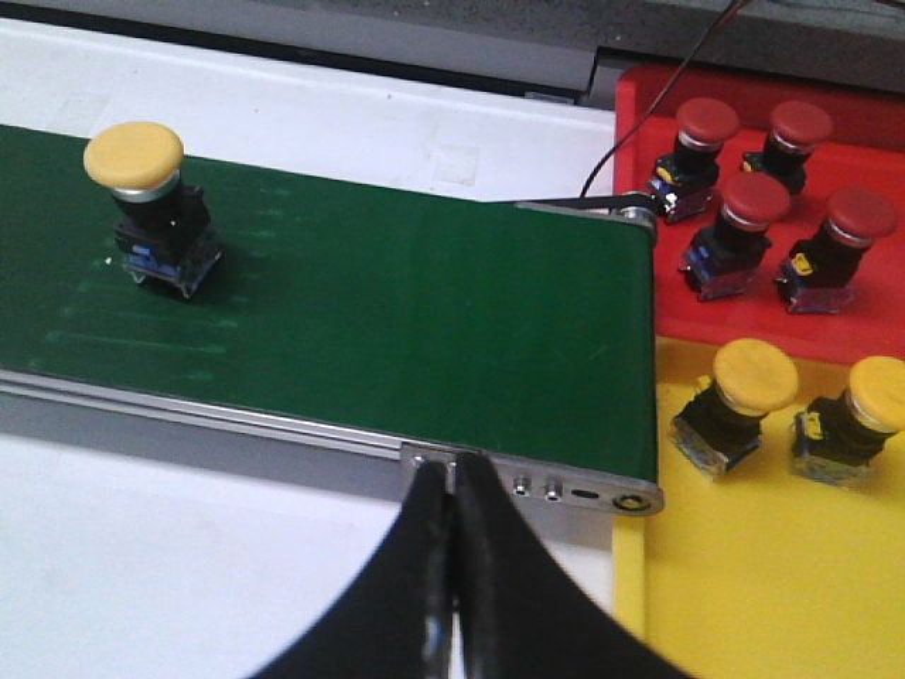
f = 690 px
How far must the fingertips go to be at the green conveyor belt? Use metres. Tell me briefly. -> The green conveyor belt is located 0.227 m from the end effector's fingertips.
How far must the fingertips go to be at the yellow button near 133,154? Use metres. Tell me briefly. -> The yellow button near 133,154 is located 0.239 m from the end effector's fingertips.
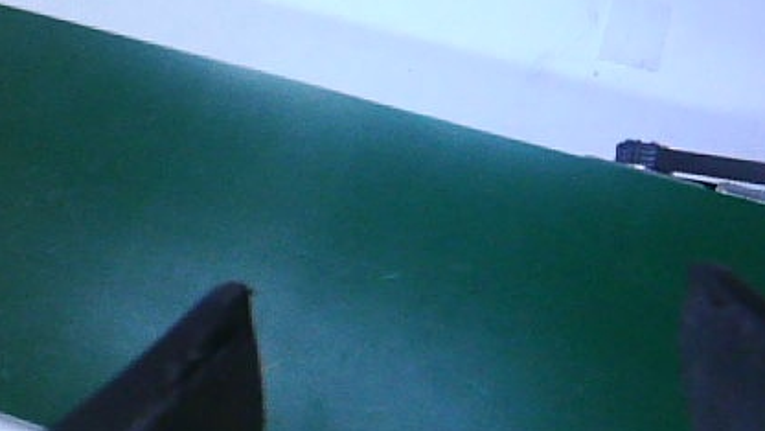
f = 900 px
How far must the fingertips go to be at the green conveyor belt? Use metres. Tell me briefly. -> The green conveyor belt is located 0.204 m from the end effector's fingertips.
